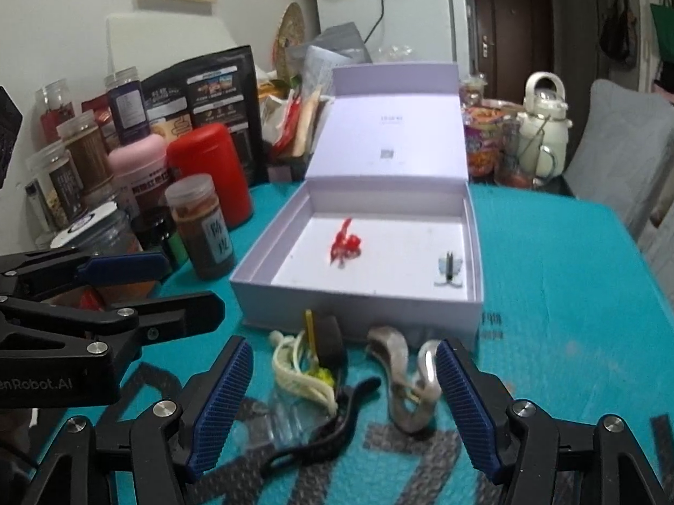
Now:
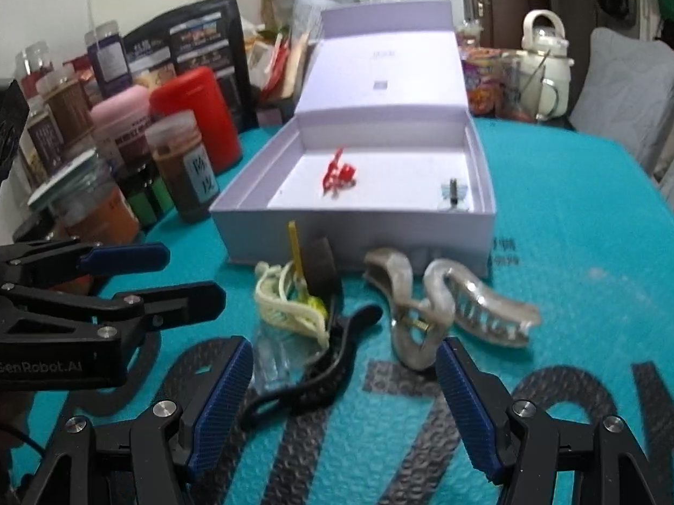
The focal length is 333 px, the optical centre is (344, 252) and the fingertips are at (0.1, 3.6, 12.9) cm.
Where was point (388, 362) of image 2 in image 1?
[385, 425]
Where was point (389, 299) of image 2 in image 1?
[387, 372]
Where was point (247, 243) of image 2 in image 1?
[261, 308]
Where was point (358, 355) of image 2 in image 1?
[359, 418]
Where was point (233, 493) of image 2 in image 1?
out of view
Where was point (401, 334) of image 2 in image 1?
[397, 403]
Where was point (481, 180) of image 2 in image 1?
[474, 257]
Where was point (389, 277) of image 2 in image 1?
[388, 354]
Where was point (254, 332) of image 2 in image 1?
[271, 395]
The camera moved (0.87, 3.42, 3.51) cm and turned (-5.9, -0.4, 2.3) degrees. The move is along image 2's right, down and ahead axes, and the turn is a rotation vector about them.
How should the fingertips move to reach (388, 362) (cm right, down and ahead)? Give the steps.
In image 1: (385, 425)
Lens distortion: too large to triangulate
Estimated depth ≈ 19.6 cm
Right of the camera ≈ 2.7 cm
Down from the camera ≈ 6.8 cm
From the fingertips = (right, down, depth) - fingertips = (2.7, 6.8, 19.6) - (0.1, 3.6, 12.9) = (2.6, 3.2, 6.7) cm
Between the fingers? no
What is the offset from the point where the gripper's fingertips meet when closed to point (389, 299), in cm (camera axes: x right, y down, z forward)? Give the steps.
In image 1: (387, 372)
Lens distortion: too large to triangulate
Estimated depth ≈ 21.8 cm
Right of the camera = (x - centre x) · depth / focal length = (389 - 344) · 21.8 / 333 = 2.9 cm
Down from the camera = (y - centre y) · depth / focal length = (299 - 252) · 21.8 / 333 = 3.1 cm
From the fingertips = (right, down, depth) - fingertips = (2.9, 3.1, 21.8) - (0.1, 3.6, 12.9) = (2.8, -0.5, 8.9) cm
Between the fingers? no
